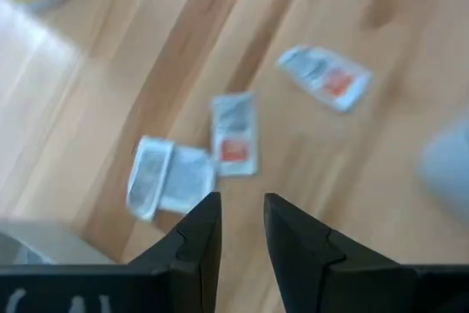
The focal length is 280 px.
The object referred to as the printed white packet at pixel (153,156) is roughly 2.6 inches long.
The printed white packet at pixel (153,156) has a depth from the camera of 9.1 inches.
